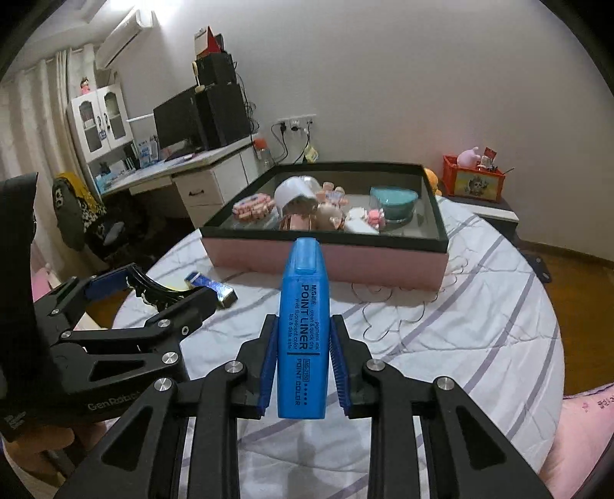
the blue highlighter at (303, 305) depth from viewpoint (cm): 11
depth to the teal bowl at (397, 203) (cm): 29
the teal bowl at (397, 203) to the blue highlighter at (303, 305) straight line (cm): 23
